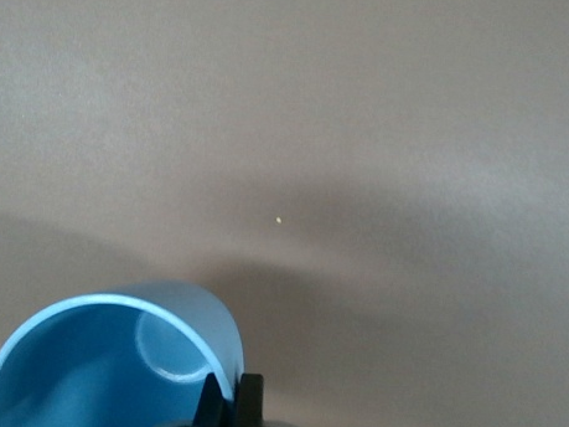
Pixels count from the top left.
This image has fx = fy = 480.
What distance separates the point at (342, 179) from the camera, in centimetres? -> I'd say 29.1 centimetres.
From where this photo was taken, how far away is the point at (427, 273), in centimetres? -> 30.4 centimetres from the camera.
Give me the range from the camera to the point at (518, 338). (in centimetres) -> About 31.7 centimetres from the camera.
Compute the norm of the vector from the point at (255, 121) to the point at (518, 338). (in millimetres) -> My estimate is 221 millimetres.
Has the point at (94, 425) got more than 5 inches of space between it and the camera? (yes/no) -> yes
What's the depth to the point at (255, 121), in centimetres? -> The depth is 28.1 centimetres.
